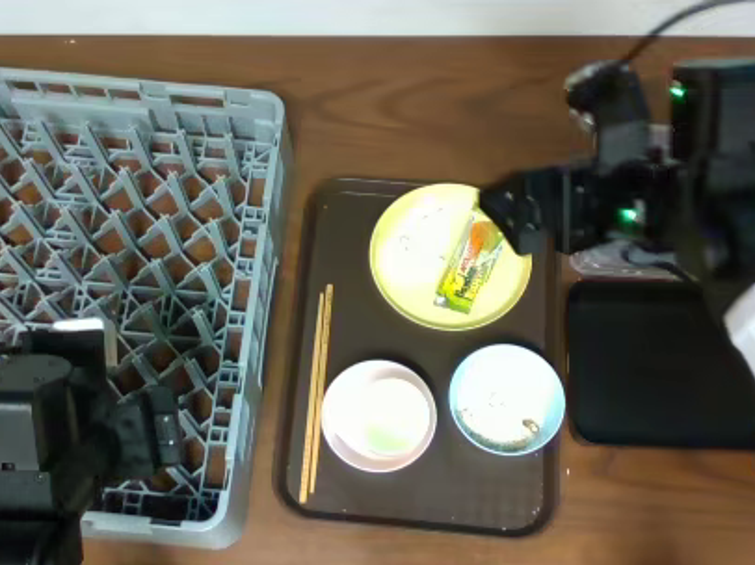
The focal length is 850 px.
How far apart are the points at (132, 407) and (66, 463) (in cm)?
7.5
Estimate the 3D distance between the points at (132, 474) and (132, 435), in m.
0.034
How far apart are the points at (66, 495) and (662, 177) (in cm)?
45.7
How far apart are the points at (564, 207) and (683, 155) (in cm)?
9.4
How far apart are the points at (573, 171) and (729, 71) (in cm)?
12.8
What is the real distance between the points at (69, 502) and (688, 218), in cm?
43.3
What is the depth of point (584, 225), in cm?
63.1
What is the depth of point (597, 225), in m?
0.630
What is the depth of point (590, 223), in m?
0.634
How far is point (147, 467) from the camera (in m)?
0.655
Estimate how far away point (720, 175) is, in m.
0.522
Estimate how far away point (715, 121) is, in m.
0.518
